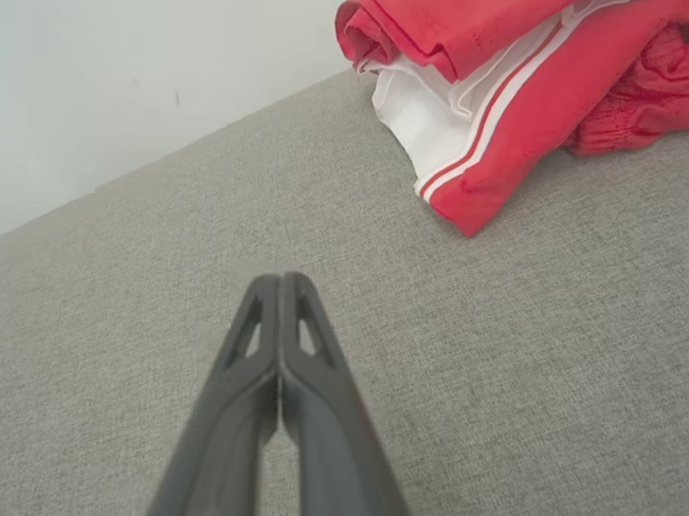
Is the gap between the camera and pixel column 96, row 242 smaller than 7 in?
no
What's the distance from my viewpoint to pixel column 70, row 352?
10.8 in
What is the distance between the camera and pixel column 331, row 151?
13.3 in
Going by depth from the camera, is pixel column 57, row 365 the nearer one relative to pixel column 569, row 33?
no
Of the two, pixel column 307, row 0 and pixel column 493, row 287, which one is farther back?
pixel column 307, row 0
